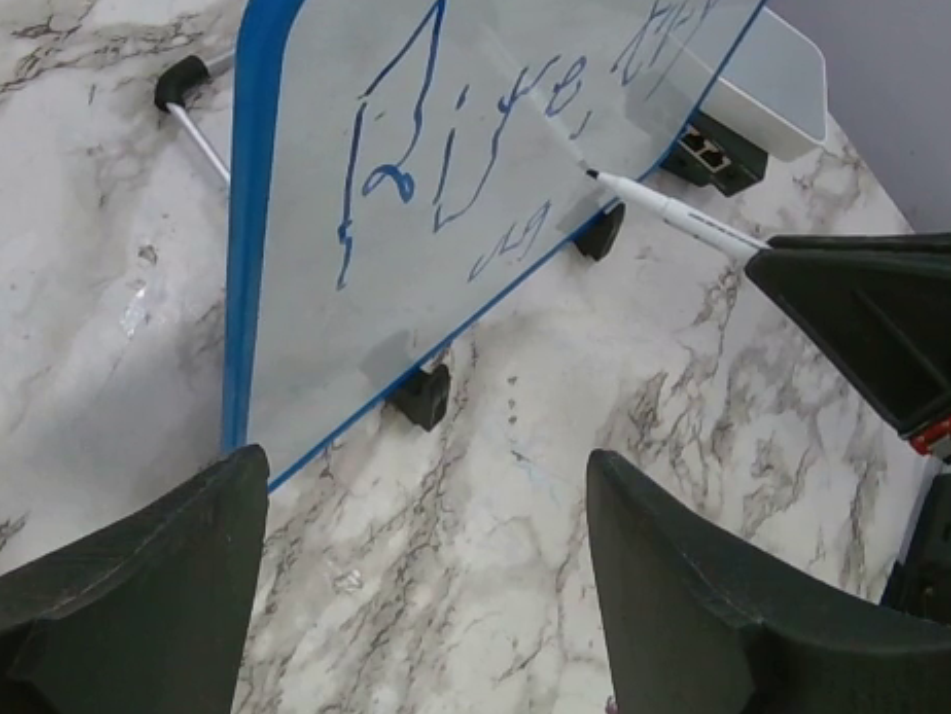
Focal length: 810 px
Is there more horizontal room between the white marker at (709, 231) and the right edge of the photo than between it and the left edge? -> no
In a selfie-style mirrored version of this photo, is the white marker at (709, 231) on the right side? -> no
